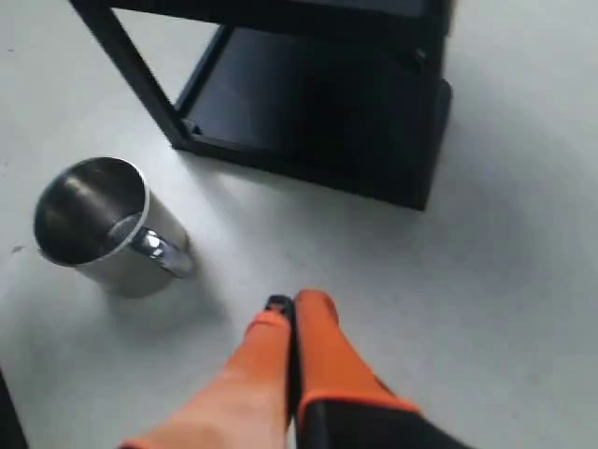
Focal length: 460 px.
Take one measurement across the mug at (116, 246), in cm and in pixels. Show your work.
Physical size ≈ 11.0 cm
Edges: (60, 173), (153, 294)
Size in pixels = √((153 - 60)² + (294 - 173)²) = 153 px
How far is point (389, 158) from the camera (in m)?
0.360
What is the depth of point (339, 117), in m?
0.388
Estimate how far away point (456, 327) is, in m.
0.310
